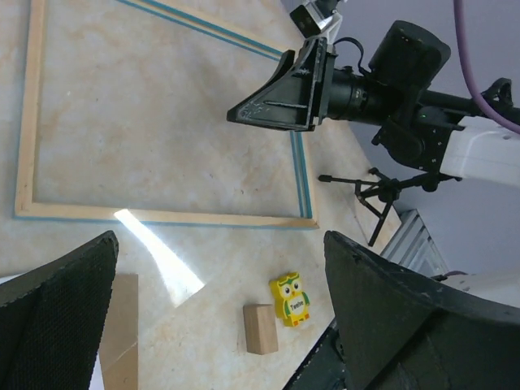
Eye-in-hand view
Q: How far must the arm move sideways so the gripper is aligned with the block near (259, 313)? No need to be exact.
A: 5 cm right
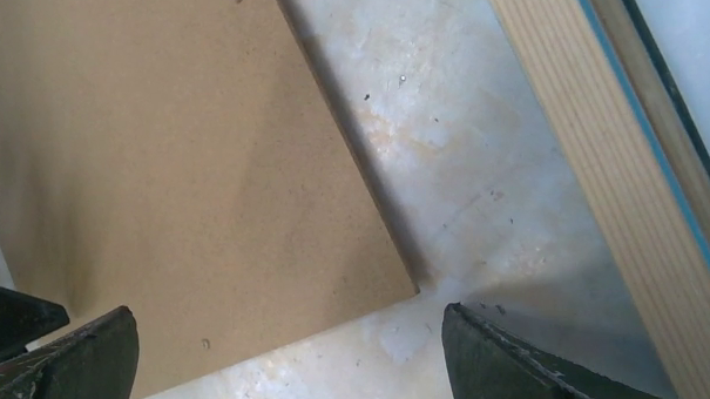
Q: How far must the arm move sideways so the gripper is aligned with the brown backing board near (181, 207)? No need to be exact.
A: 5 cm left
